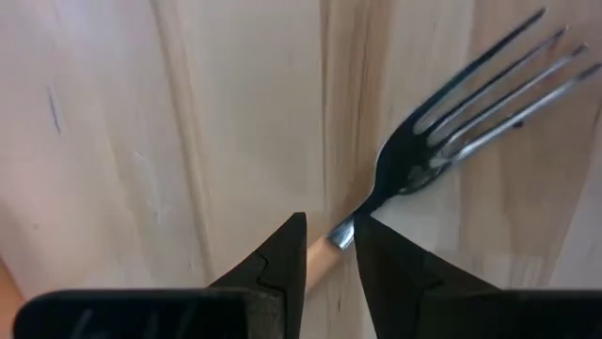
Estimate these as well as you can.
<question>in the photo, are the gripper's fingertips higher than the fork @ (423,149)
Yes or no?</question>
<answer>no</answer>
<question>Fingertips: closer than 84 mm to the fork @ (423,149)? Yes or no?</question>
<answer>yes</answer>
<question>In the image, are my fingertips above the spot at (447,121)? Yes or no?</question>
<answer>no</answer>
